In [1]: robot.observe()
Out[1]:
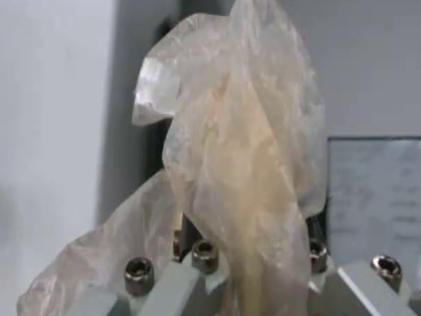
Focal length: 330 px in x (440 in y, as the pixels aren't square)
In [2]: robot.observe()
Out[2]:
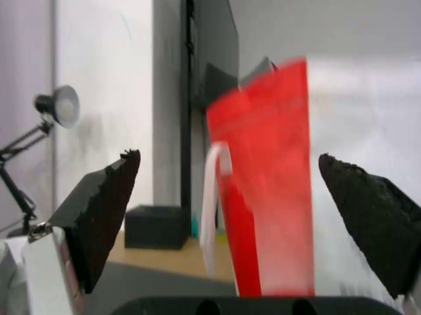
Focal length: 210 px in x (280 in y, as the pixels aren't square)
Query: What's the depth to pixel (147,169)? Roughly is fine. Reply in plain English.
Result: From the look of it, pixel (147,169) is 90 centimetres from the camera.
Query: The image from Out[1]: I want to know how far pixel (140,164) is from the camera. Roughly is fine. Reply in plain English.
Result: From the lens, pixel (140,164) is about 109 centimetres away.
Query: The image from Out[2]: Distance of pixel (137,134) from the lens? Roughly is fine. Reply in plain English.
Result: Relative to the camera, pixel (137,134) sits at a depth of 91 centimetres.
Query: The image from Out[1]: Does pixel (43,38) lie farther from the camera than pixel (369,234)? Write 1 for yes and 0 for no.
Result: 0
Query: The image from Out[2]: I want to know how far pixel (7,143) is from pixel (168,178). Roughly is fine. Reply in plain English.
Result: The Euclidean distance from pixel (7,143) to pixel (168,178) measures 81 centimetres.
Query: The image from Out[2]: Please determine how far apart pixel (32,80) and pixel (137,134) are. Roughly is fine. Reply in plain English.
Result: Between pixel (32,80) and pixel (137,134), the distance is 58 centimetres.
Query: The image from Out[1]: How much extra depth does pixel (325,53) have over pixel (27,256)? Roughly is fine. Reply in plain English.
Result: With pixel (27,256) set to zero depth, pixel (325,53) sits at 177 centimetres.
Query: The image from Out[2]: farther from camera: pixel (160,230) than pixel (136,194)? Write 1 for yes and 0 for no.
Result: 0
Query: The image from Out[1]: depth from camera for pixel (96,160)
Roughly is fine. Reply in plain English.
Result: Pixel (96,160) is at a depth of 89 centimetres.
